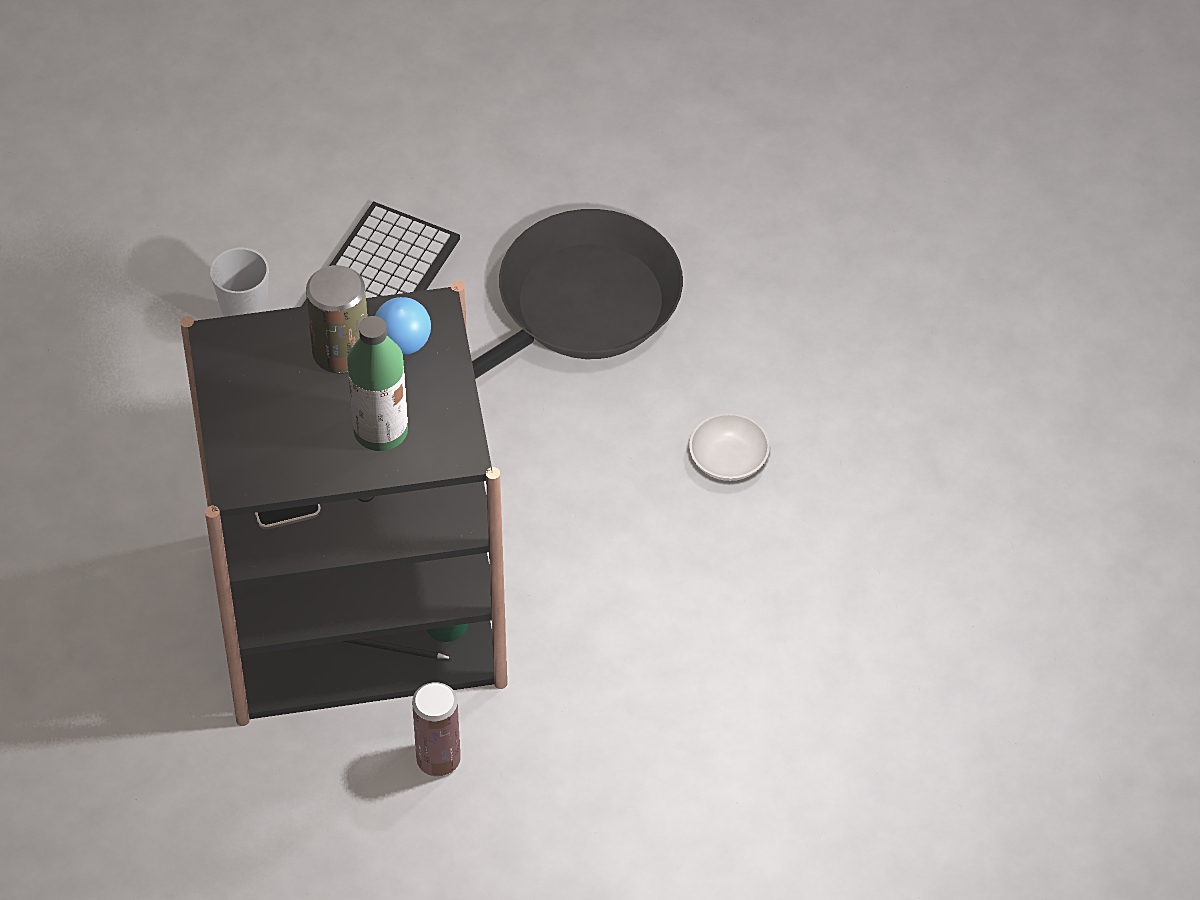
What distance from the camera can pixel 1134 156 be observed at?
16.118 feet

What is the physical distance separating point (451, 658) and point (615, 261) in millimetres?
662

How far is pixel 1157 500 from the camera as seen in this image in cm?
457.9

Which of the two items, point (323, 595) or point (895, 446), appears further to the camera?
point (895, 446)

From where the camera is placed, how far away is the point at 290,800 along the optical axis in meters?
4.320

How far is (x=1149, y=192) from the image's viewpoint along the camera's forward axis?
4875 mm

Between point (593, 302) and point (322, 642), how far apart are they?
28.05 inches

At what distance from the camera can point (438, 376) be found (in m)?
4.141

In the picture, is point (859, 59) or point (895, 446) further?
point (859, 59)

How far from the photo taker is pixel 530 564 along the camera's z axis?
452.0 cm

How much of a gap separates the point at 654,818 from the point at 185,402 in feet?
2.808

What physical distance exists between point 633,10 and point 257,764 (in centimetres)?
130.5

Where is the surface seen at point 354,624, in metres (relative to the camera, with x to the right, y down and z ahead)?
(-0.289, 0.205, 4.281)

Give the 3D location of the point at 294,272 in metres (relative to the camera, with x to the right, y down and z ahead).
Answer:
(-0.403, -0.234, 4.792)

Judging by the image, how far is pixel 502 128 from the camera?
4.940 metres

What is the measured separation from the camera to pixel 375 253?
4.793 metres

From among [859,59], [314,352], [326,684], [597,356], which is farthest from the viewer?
[859,59]

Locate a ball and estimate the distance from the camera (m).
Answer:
(406,323), 4.109 m
